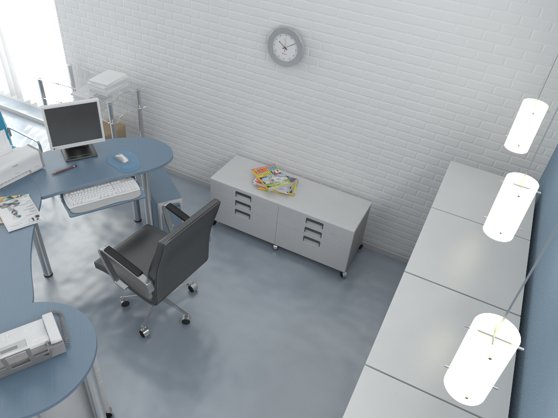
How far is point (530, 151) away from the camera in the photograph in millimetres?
3091

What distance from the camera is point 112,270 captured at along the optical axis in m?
2.98

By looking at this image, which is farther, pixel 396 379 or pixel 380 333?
pixel 380 333

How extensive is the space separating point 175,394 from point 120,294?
913mm

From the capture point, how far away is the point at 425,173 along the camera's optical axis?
3.51 m

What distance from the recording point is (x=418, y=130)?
336 centimetres

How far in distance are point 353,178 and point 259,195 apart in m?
0.76

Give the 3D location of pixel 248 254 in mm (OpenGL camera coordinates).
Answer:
(-249, -368, -3907)

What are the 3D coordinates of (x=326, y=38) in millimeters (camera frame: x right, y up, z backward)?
(323, 1166, -3309)

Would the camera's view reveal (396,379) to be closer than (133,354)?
Yes

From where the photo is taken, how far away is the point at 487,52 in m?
2.90

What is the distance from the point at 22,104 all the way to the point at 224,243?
3.29 meters

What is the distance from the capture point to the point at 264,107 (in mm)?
3840

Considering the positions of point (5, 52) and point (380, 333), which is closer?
point (380, 333)

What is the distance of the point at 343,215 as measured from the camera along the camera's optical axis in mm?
3630

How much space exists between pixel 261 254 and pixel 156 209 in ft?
2.97

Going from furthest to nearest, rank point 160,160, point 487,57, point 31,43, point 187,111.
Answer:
point 31,43, point 187,111, point 160,160, point 487,57

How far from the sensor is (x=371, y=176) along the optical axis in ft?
12.2

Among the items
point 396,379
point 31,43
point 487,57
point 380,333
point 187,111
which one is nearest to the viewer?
point 396,379

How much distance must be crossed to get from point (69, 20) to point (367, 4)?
2.74 m

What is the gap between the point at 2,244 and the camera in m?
2.72

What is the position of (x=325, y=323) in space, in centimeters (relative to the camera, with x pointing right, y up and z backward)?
(33, -81, -343)

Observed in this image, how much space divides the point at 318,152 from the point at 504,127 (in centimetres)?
135
